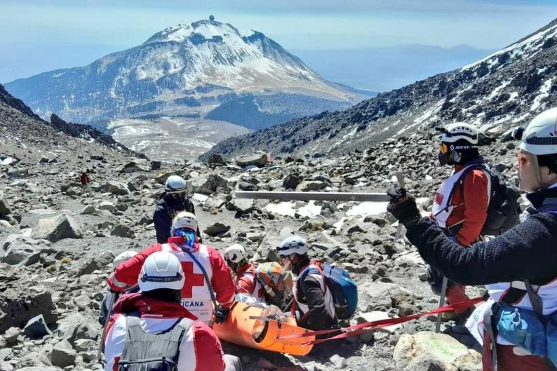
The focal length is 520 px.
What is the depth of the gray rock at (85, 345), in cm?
594.1
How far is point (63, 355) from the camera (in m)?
5.574
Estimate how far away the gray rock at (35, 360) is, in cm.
551.4
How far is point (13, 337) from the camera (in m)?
6.203
